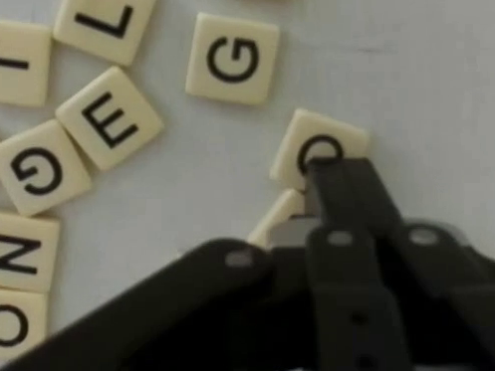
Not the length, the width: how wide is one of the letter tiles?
20 mm
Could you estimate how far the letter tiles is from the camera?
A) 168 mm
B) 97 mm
A)
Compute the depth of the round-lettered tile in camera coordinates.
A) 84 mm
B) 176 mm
B)
